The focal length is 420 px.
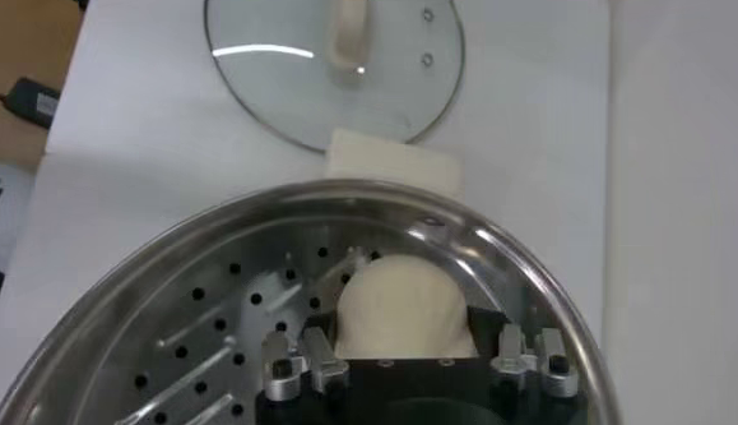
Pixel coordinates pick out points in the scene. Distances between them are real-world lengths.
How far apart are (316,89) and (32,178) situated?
76.8cm

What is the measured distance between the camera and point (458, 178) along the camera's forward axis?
0.237 meters

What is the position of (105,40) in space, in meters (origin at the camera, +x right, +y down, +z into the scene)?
(-0.254, -0.165, 0.416)

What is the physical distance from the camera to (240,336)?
252 millimetres

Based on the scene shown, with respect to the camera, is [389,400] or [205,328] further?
[205,328]

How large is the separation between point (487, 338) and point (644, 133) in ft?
1.407

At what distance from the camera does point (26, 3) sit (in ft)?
3.581

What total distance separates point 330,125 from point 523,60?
0.262m

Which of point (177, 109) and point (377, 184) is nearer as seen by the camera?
point (377, 184)

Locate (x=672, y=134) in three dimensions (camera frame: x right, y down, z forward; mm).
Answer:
(341, -87, 456)

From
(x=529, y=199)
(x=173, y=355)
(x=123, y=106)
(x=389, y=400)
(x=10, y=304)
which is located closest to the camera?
(x=389, y=400)

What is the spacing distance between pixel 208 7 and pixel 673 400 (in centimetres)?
61.7

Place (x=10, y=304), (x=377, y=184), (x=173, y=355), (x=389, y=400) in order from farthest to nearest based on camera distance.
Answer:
(x=10, y=304) → (x=173, y=355) → (x=377, y=184) → (x=389, y=400)

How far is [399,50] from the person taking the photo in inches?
18.77

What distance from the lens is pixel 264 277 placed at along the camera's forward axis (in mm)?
261

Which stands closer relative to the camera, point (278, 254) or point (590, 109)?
point (278, 254)

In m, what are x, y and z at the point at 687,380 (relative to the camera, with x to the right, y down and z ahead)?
(0.312, 0.164, 0.389)

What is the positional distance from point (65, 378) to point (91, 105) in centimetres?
30.0

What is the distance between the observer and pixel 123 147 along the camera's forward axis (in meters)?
0.400

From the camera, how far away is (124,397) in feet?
0.750

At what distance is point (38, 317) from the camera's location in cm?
36.0

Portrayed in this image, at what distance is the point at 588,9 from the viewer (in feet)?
1.833

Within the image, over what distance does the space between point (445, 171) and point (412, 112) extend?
9.68 inches
